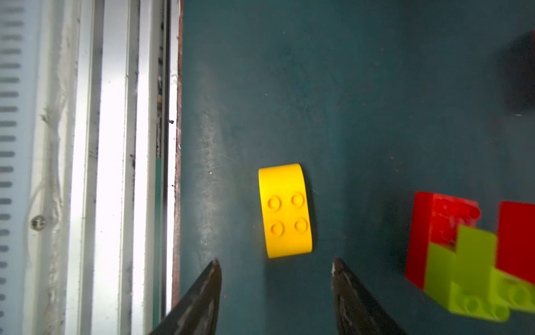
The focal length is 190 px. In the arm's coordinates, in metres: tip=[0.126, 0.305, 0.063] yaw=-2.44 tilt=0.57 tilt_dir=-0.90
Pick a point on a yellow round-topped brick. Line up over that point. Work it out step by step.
Yellow round-topped brick: pixel (285, 210)
Spot straight below the gripper: (270, 248)
Gap right in the picture ≈ 0.010 m
Gap up in the picture ≈ 0.024 m
Picture right, in the arm's axes = (cos(yaw), sin(yaw)) = (cos(-2.44), sin(-2.44)) = (-0.764, -0.645)
Picture up, in the arm's axes = (-sin(yaw), cos(yaw)) = (0.645, -0.764)
Move = gap right * picture right + gap up * picture up = 0.010 * (-0.764, -0.645) + 0.024 * (0.645, -0.764) = (0.008, -0.025) m
New position = tip + move = (0.126, 0.305) + (0.008, -0.025) = (0.134, 0.280) m
Length of the move = sqrt(0.008^2 + (-0.025)^2) = 0.026 m
Lined up before moving (within 0.02 m)? 0.026 >= 0.02, so no
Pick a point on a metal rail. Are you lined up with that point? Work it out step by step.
Metal rail: pixel (115, 174)
Spot straight below the gripper: (270, 248)
Gap right in the picture ≈ -0.126 m
Gap up in the picture ≈ 0.048 m
Picture right, in the arm's axes = (cos(yaw), sin(yaw)) = (cos(-2.44), sin(-2.44)) = (-0.764, -0.645)
Picture up, in the arm's axes = (-sin(yaw), cos(yaw)) = (0.645, -0.764)
Move = gap right * picture right + gap up * picture up = -0.126 * (-0.764, -0.645) + 0.048 * (0.645, -0.764) = (0.127, 0.045) m
New position = tip + move = (0.126, 0.305) + (0.127, 0.045) = (0.253, 0.350) m
Length of the move = sqrt(0.127^2 + 0.045^2) = 0.135 m
Lined up (within 0.02 m)? 0.135 >= 0.02, so no
